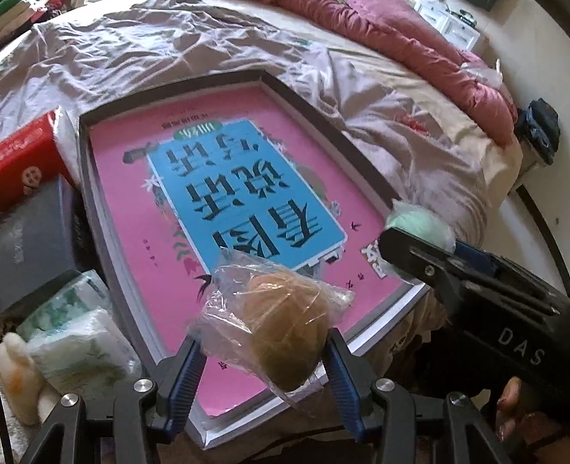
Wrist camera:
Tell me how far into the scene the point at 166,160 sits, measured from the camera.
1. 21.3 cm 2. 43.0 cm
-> 1
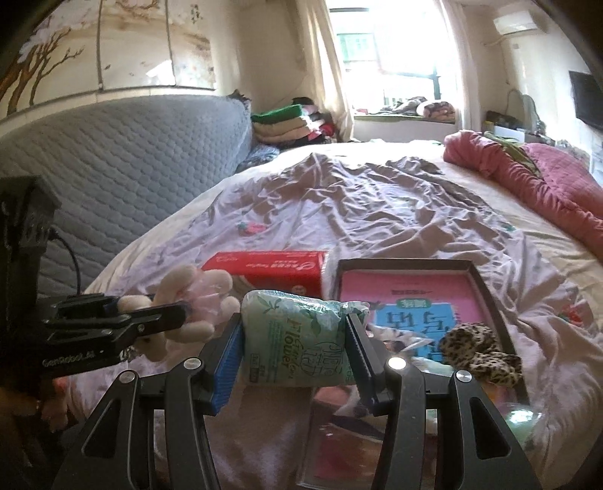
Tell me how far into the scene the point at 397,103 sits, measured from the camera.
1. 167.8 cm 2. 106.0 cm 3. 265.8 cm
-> 3
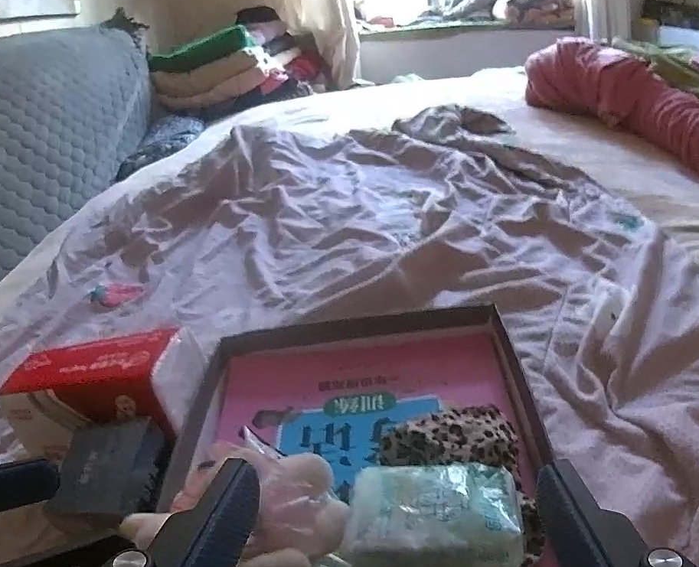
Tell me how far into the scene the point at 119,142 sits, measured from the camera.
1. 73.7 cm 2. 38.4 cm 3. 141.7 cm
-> 3
